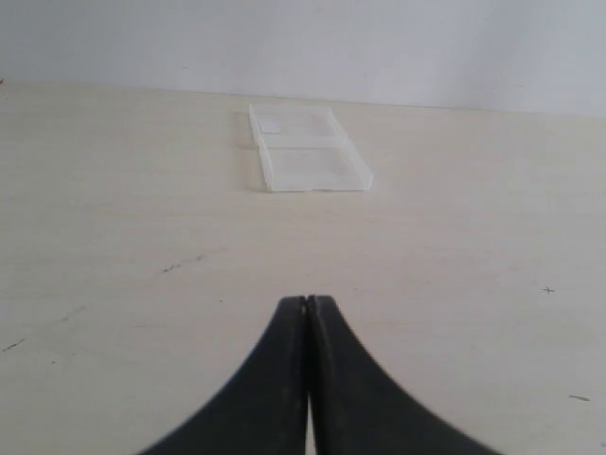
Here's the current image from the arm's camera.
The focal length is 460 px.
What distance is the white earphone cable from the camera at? I'd need a view that shows the white earphone cable, and this one doesn't.
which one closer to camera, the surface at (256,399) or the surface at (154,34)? The surface at (256,399) is closest.
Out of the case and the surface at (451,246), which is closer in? Should be the surface at (451,246).
